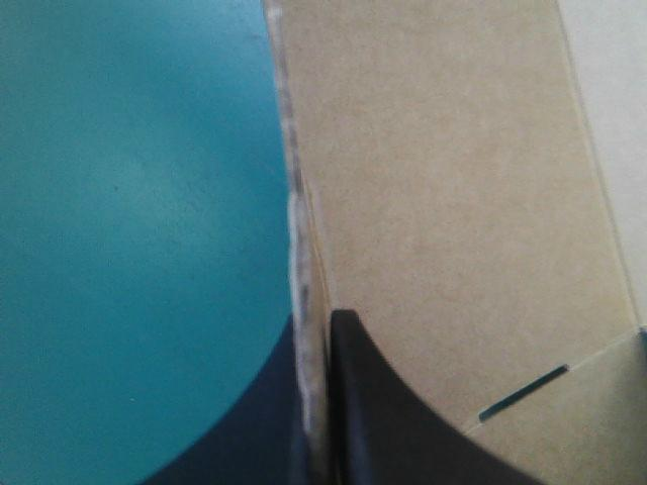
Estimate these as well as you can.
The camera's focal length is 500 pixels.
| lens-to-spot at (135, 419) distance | 374 mm. |
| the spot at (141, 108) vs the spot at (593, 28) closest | The spot at (593, 28). |
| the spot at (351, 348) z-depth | 96 mm. |
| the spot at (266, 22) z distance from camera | 323 mm. |
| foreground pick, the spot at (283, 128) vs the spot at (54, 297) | The spot at (283, 128). |
